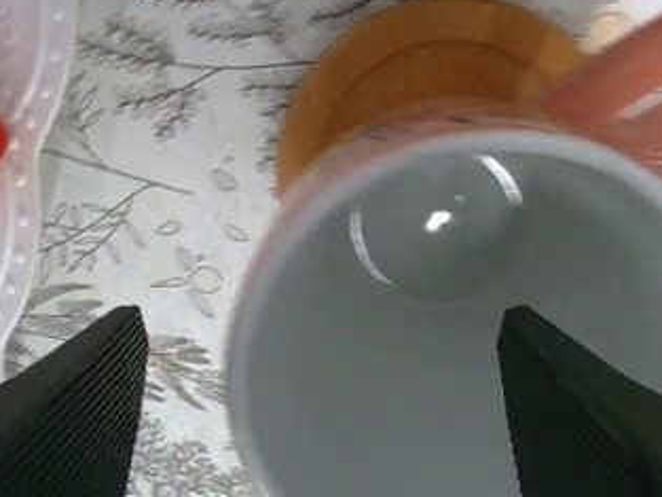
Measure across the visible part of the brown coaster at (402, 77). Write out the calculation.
Real span ≈ 7.4 cm
Edges: (287, 112), (568, 34)
Span in pixels = √((568 − 287)² + (112 − 34)²) = 292 px
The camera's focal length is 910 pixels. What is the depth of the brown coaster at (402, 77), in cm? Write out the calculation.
Distance from the camera = focal length × real span ÷ span in pixels = 910 × 7.4 ÷ 292 = 23.1 cm
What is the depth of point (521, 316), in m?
0.142
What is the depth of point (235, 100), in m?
0.238
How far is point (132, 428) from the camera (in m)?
0.136
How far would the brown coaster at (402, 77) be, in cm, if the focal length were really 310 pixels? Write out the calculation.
Distance from the camera = focal length × real span ÷ span in pixels = 310 × 7.4 ÷ 292 = 7.9 cm
